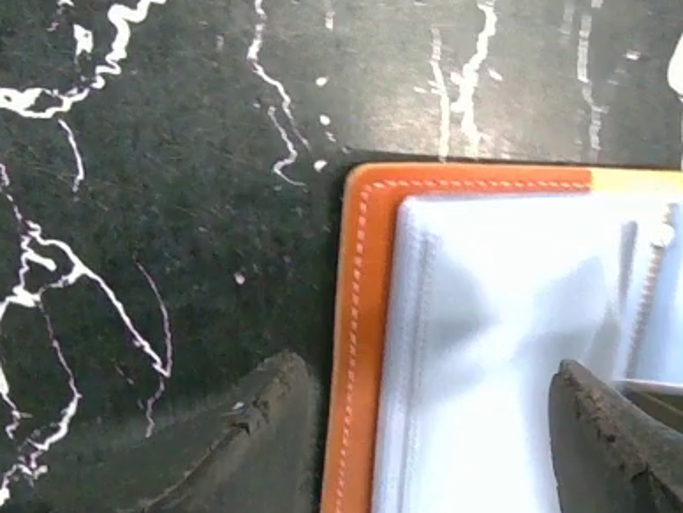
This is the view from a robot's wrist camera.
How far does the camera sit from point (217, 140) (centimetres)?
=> 15.3 centimetres
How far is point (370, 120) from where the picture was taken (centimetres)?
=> 15.8 centimetres
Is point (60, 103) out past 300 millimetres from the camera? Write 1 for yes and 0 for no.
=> 0
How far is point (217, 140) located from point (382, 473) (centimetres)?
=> 8.3 centimetres
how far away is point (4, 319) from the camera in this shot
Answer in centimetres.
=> 15.8 centimetres
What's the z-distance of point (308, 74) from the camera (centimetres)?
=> 15.2 centimetres
